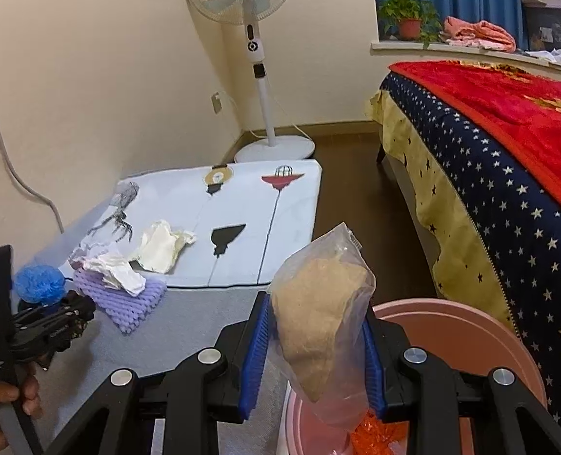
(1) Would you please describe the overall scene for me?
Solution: A black gripper holds a clear plastic bag with tan contents near a round pink tub in an indoor room. To the left is a grey and white surface with crumpled cloths on it, and a white standing fan is at the back. On the right, red fabric and dark star-patterned fabric with a gold border hang over a raised surface.
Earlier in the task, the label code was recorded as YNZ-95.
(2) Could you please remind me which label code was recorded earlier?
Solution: The label code recorded earlier was YNZ-95.
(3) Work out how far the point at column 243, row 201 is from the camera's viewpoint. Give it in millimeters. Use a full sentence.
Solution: The range from the camera to the point at column 243, row 201 is 507mm.
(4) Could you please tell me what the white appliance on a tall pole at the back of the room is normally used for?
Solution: Blowing air to cool people.
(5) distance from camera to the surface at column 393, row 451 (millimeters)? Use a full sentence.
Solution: The camera is separated from the surface at column 393, row 451 by 343mm.
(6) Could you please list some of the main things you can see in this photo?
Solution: Plastic bag, pink tub, standing fan, potted plant, crumpled cloths, star-patterned fabric.
